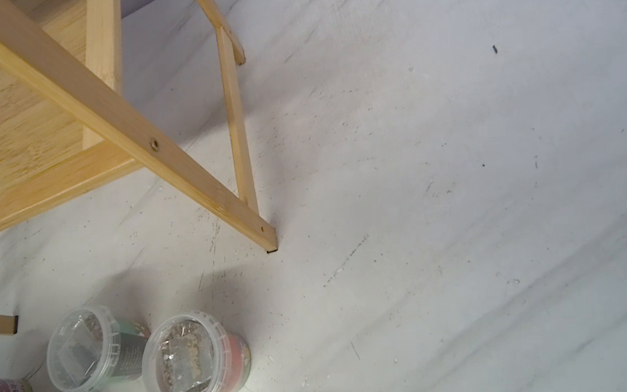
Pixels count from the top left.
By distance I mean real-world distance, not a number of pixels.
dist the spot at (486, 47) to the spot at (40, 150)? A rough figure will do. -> 35cm
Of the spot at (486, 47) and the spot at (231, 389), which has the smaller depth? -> the spot at (231, 389)
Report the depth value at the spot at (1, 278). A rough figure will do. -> 43cm
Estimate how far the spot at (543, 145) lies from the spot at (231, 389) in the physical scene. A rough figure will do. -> 30cm
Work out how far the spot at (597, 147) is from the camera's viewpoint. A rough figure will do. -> 30cm
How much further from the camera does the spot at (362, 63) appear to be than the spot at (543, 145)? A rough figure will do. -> 7cm
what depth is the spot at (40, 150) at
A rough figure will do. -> 22cm
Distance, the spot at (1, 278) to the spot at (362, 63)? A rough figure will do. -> 50cm
